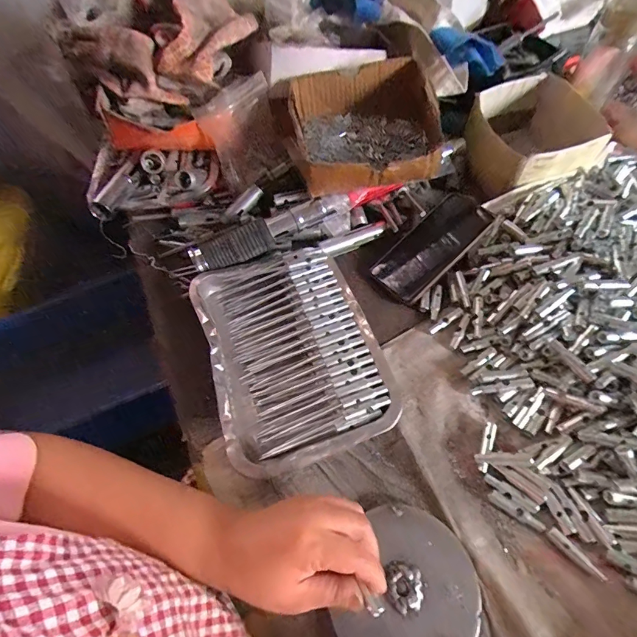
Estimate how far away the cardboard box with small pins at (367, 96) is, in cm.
50.3
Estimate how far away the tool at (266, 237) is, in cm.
50.8
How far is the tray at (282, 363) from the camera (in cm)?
44.9
